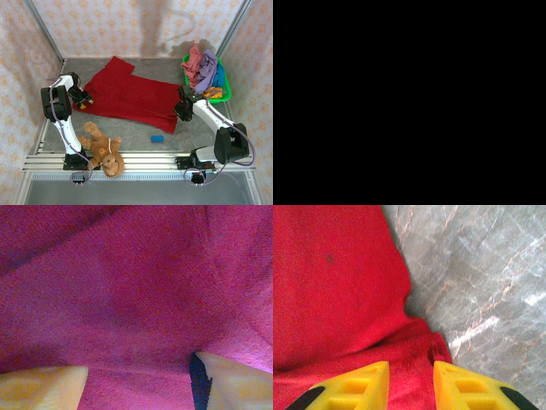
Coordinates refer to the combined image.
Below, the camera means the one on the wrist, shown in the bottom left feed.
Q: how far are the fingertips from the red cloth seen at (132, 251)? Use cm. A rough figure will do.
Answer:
About 5 centimetres from the red cloth seen at (132, 251).
